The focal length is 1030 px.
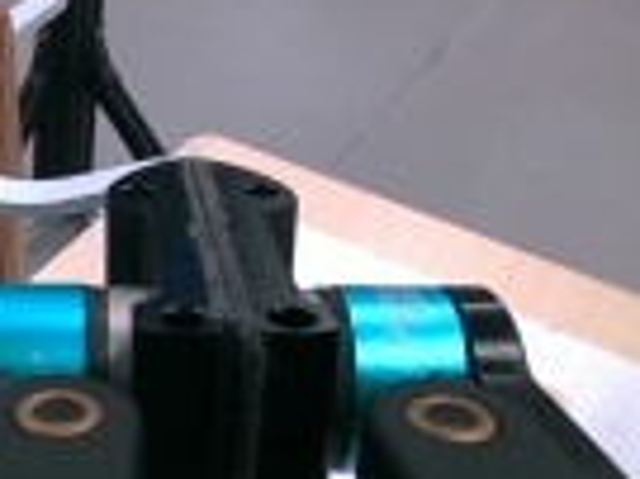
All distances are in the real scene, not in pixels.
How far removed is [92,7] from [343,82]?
898 mm

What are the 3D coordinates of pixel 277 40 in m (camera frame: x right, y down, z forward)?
(-0.110, -0.475, 2.471)

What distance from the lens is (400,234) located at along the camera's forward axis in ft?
2.753

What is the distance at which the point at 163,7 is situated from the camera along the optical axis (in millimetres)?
2519

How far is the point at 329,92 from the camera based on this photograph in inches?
90.66

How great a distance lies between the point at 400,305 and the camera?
0.094 metres

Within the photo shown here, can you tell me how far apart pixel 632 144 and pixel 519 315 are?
1647 millimetres

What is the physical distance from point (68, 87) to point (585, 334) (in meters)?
1.043

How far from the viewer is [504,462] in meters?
0.073

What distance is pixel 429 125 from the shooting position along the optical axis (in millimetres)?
2259

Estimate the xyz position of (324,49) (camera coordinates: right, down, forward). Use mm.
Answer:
(0, -447, 2462)

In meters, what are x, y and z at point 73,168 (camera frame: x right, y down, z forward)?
(-0.417, -0.120, 1.696)

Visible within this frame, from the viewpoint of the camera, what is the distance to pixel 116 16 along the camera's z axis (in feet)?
7.995

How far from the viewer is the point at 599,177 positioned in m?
2.211

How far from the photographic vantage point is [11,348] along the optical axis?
3.36 inches
